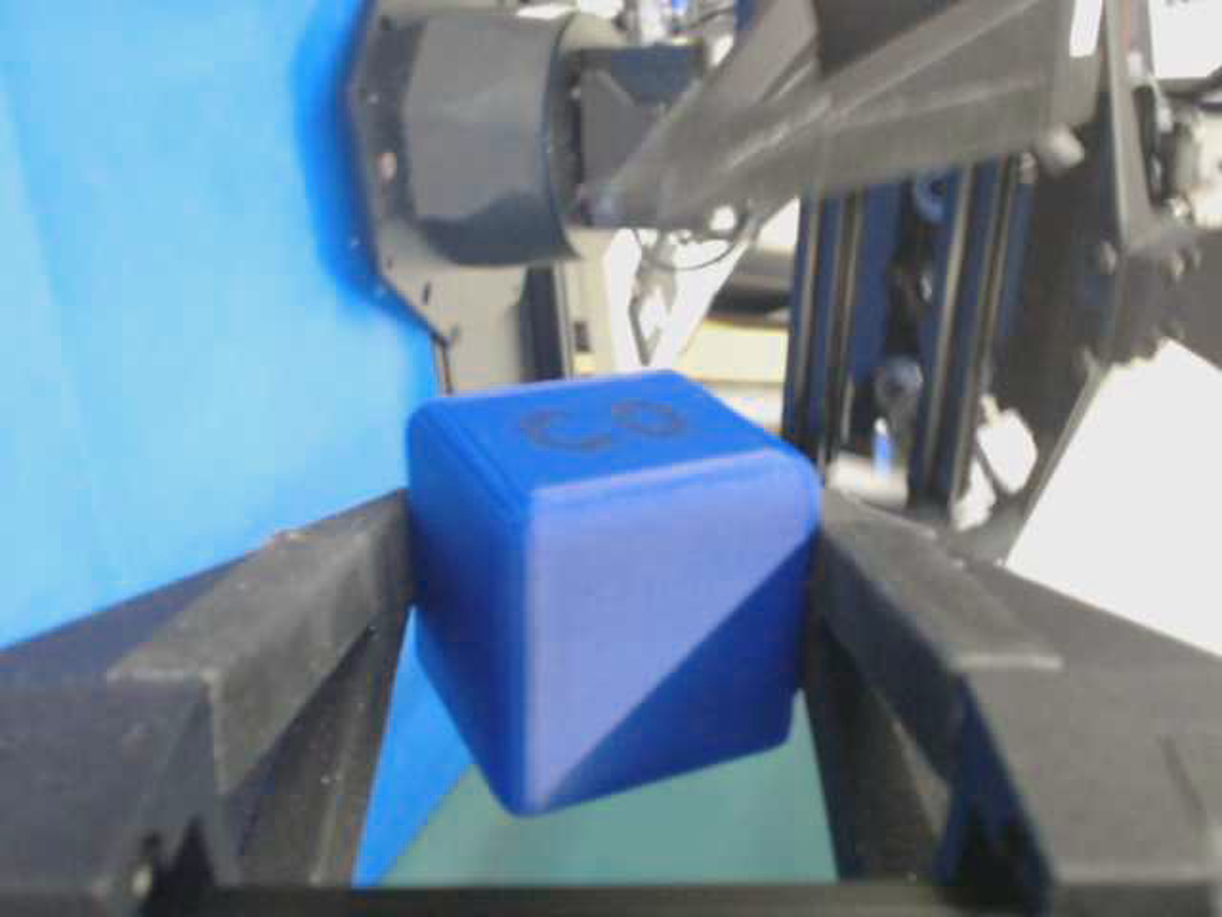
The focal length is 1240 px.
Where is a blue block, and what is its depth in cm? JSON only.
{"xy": [613, 535], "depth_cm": 13.2}
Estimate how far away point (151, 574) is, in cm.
47.9
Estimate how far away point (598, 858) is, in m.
0.688
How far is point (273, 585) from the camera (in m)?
0.115
